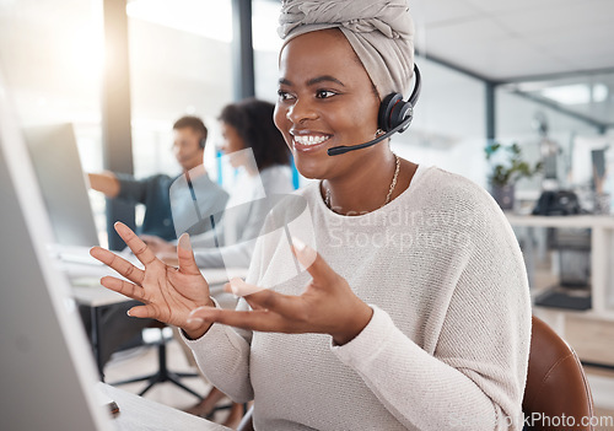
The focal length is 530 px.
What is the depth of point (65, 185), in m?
1.523
